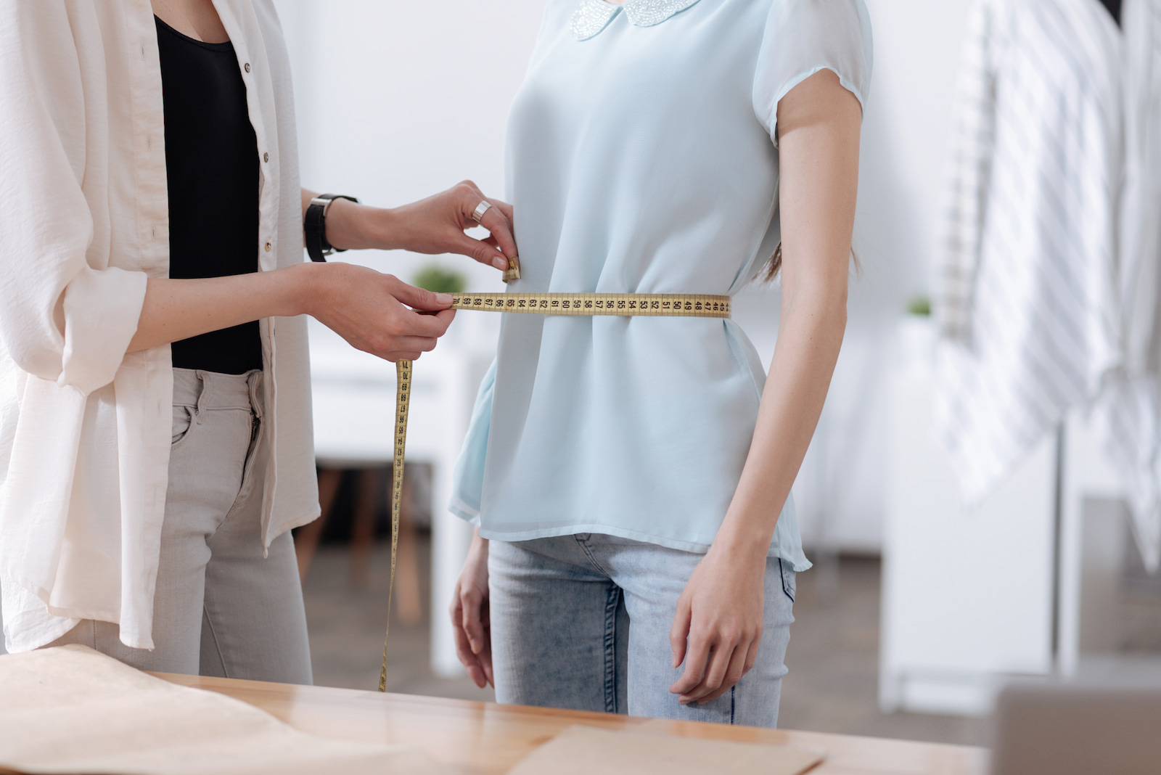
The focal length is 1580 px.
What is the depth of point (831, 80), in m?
1.35
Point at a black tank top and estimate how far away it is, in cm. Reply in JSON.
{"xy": [209, 186], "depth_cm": 146.9}
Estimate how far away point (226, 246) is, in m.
1.49
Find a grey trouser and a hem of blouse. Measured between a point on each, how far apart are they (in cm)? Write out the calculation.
Grey trouser: pixel (218, 550), depth ~ 152.8 cm
Hem of blouse: pixel (632, 536), depth ~ 137.8 cm
Difference in the image plane ~ 39.6 cm
Depth difference = 152.8 - 137.8 = 15.0 cm
Total distance = sqrt(difference in the image plane**2 + depth difference**2) = sqrt(39.6**2 + 15.0**2) = 42.3 cm
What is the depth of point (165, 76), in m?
1.43
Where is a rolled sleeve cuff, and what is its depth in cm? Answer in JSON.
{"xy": [99, 325], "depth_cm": 130.5}
